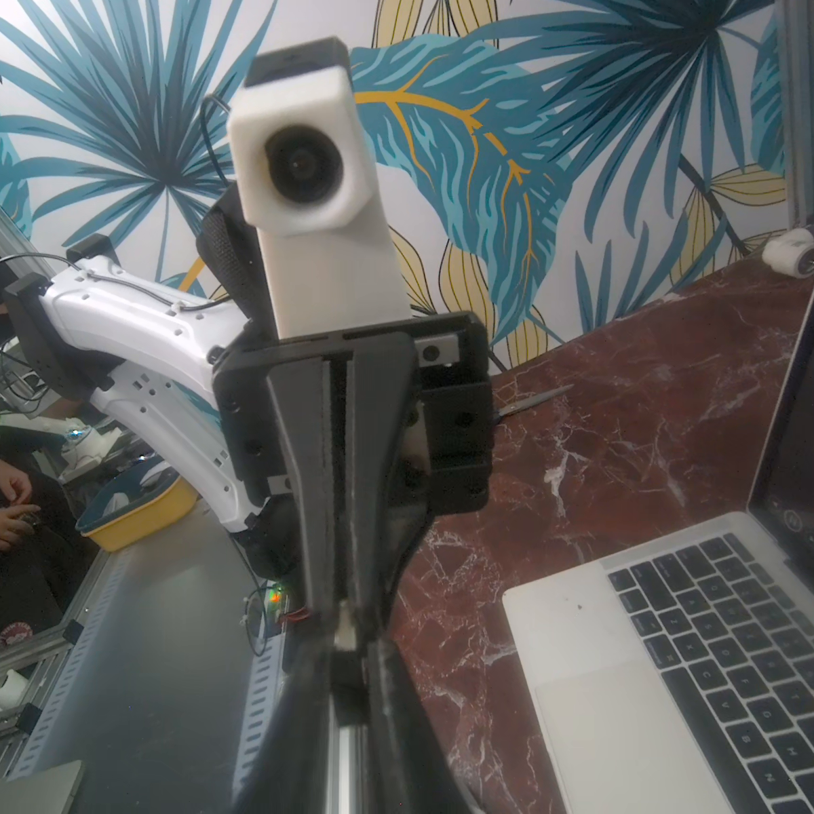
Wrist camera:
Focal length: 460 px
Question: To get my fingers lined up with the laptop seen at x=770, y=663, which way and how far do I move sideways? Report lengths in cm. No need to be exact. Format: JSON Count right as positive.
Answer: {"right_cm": 28}

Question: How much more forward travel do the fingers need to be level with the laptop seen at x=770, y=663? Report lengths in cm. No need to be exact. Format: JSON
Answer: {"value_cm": 14}

